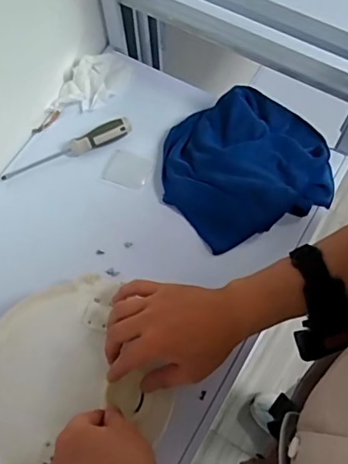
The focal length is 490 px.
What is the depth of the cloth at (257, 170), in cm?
64.2
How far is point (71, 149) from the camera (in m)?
0.656
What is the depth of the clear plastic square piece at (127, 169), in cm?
67.3
